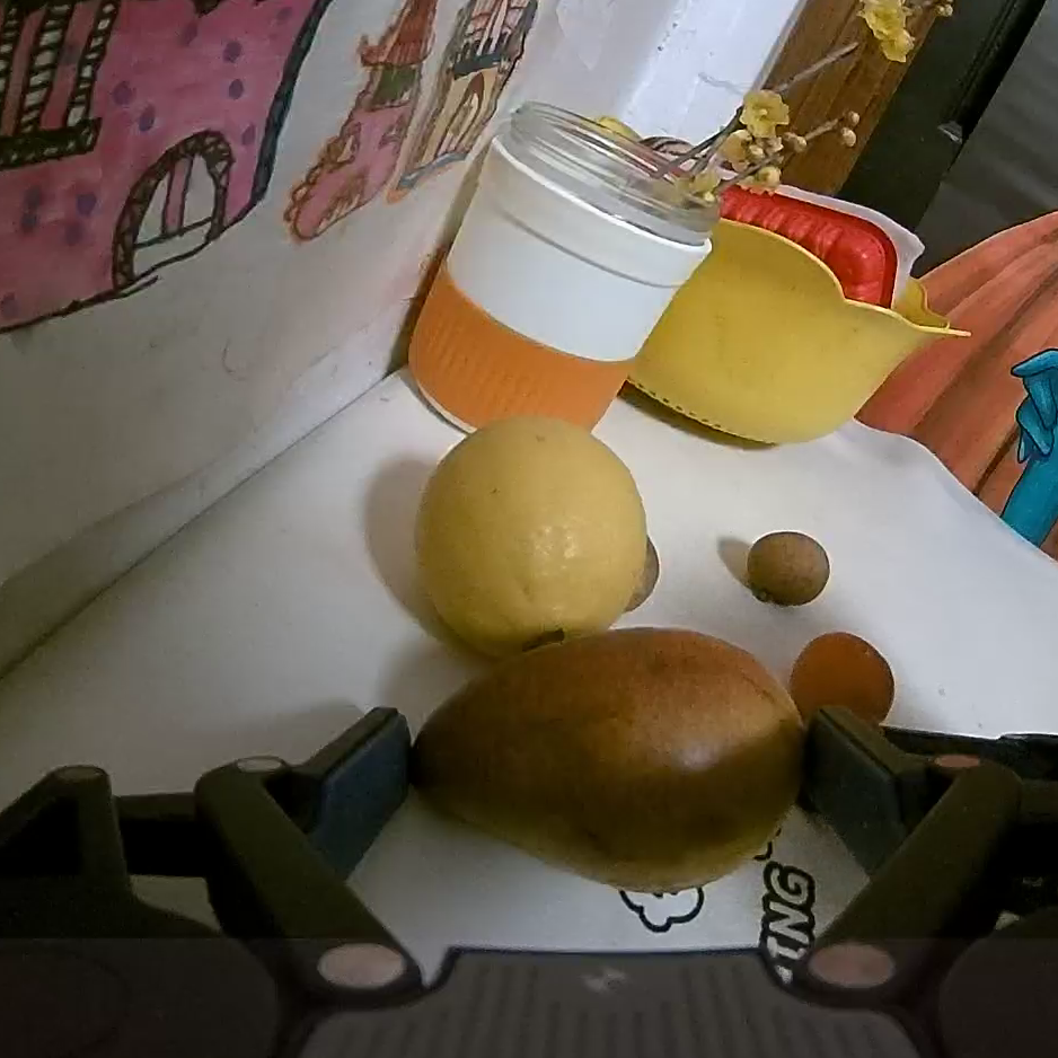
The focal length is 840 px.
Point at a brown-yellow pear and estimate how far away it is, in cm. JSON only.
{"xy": [613, 768], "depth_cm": 13.2}
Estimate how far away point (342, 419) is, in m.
0.26
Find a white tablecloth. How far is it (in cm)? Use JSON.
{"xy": [239, 628], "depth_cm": 17.1}
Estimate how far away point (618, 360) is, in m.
0.29
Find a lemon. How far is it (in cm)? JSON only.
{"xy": [530, 553], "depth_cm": 18.0}
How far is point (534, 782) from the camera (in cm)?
13.4
